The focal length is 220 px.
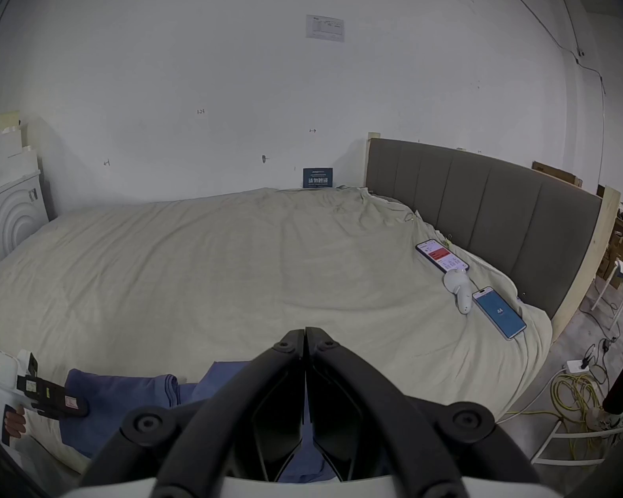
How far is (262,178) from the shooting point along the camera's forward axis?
3.909ft

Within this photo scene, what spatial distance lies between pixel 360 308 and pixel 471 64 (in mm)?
2008

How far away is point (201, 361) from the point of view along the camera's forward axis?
30.8cm

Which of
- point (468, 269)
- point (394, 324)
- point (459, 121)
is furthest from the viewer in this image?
point (459, 121)

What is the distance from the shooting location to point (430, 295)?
17.93 inches

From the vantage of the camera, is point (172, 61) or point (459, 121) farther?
point (459, 121)

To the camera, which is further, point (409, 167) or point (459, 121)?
point (459, 121)

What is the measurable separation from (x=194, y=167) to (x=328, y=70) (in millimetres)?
916

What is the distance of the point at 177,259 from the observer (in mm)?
539

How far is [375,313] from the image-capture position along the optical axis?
41.9 cm

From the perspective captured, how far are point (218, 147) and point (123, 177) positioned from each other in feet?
2.042

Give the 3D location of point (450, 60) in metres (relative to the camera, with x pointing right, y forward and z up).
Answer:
(1.014, 1.011, 1.324)

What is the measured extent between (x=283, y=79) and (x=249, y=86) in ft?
0.603

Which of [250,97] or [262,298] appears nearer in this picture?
[262,298]

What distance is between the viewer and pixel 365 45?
2.996 ft

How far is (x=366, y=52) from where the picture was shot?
94.0 centimetres

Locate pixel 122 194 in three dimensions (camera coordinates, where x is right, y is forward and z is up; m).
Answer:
(-1.133, 1.002, 0.306)

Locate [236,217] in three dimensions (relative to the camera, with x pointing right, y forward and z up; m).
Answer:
(-0.282, 0.811, 0.118)

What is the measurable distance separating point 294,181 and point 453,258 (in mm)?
945

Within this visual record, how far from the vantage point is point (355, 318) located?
0.409 metres

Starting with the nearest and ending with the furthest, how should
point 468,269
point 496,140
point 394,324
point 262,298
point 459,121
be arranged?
1. point 394,324
2. point 262,298
3. point 468,269
4. point 459,121
5. point 496,140

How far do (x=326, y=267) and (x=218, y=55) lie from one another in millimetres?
1187

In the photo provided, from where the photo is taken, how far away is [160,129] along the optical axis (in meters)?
0.912
